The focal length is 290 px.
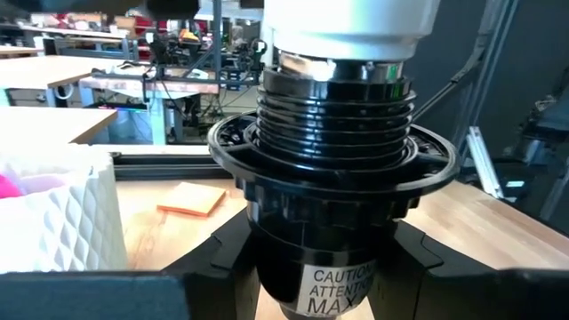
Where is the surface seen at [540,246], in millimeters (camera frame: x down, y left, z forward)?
(113, -340, 381)

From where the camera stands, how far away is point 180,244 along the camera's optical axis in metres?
0.309

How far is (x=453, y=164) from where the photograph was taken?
7.0 cm

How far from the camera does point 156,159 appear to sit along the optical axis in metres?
0.465

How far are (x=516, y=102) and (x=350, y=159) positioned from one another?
2.311 feet

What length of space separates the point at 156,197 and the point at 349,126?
37.9 cm

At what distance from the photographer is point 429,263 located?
60 mm

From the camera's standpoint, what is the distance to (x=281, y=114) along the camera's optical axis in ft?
0.224

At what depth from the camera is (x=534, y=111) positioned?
1.989ft

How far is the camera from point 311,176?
0.066 m

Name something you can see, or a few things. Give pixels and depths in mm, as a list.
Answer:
- black ribbed plastic socket [338,192]: 59 mm

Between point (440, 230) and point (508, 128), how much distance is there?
0.381m

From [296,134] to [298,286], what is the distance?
40 mm

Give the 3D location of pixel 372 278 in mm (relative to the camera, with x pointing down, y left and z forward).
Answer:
(33, -24, 80)

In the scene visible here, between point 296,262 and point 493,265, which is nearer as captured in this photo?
point 296,262

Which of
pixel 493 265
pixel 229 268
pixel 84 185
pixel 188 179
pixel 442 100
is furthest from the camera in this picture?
pixel 442 100

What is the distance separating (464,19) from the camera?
589 mm

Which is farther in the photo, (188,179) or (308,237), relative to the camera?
(188,179)
